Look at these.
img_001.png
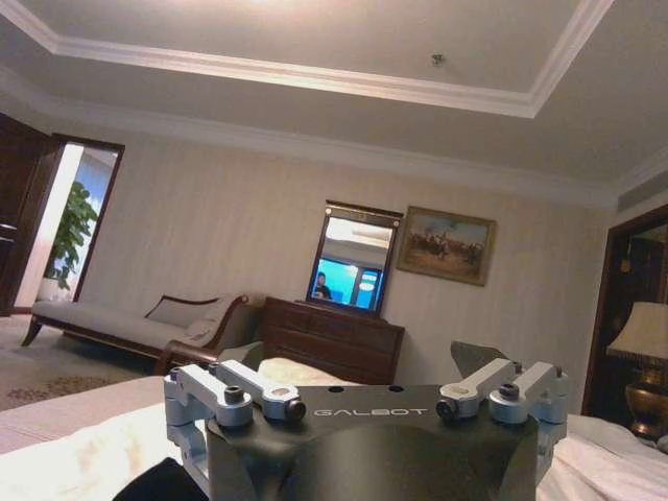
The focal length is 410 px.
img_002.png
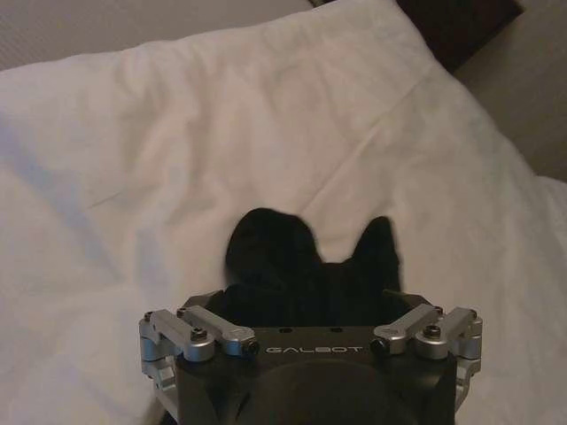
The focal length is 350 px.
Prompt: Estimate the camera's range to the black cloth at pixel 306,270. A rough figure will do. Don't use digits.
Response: Thirty-two centimetres

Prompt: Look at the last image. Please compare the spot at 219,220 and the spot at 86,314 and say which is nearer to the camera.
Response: The spot at 86,314

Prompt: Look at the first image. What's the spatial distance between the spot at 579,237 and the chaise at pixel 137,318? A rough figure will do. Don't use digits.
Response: Three hundred eighty-nine centimetres

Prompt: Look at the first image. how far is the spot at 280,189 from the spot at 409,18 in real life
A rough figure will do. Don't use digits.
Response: Two hundred six centimetres

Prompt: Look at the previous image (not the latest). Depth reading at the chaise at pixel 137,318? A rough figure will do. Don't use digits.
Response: Three hundred fifty-five centimetres

